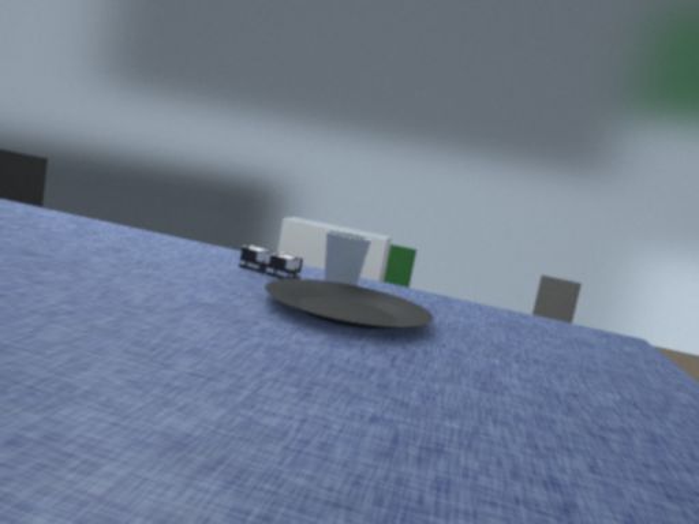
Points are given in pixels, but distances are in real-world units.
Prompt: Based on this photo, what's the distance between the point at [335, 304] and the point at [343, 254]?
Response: roughly 141 millimetres

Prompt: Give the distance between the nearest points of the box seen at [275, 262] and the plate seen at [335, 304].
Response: roughly 64 millimetres

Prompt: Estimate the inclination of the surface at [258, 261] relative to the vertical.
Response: roughly 0°

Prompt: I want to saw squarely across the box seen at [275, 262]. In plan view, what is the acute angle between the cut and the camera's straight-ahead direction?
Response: roughly 25°

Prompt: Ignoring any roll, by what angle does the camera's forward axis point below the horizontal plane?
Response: roughly 8°

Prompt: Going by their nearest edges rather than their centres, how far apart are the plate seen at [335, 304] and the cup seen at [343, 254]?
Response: roughly 20 millimetres

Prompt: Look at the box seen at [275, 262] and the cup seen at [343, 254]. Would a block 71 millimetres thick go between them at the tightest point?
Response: no

